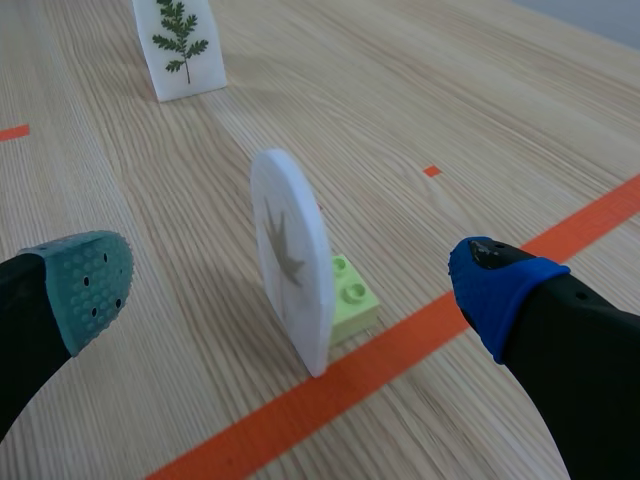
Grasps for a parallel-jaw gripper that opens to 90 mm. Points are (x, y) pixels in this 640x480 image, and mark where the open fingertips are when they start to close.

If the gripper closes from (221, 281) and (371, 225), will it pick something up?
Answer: Yes

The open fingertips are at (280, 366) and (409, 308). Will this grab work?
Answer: No

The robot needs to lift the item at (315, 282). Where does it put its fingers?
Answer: [[252, 259], [333, 224]]

